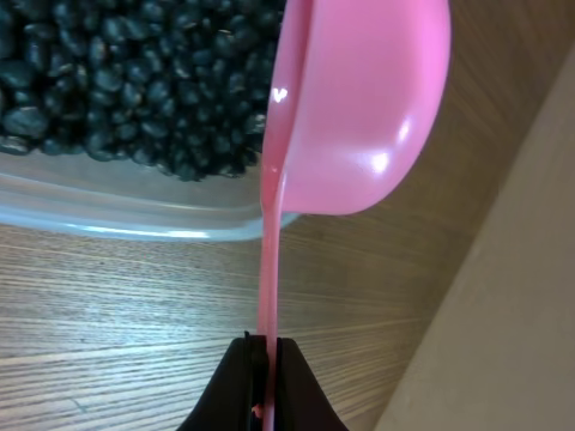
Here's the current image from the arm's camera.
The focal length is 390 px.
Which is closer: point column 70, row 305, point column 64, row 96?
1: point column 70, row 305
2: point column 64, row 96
2

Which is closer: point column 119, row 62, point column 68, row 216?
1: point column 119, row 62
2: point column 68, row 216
2

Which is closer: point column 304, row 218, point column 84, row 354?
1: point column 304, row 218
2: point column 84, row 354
2

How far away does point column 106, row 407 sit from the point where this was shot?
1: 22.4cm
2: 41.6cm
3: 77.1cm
1

